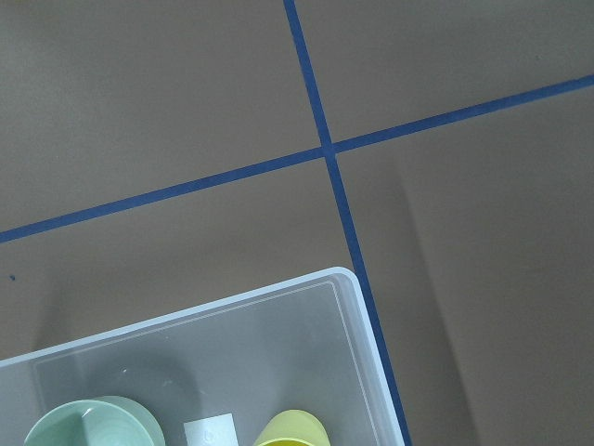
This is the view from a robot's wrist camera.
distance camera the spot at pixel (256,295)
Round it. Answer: 39 cm.
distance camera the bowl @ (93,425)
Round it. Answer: 39 cm.
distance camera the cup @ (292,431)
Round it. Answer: 33 cm.
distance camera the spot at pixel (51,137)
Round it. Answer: 41 cm.
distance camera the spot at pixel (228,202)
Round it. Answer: 40 cm.
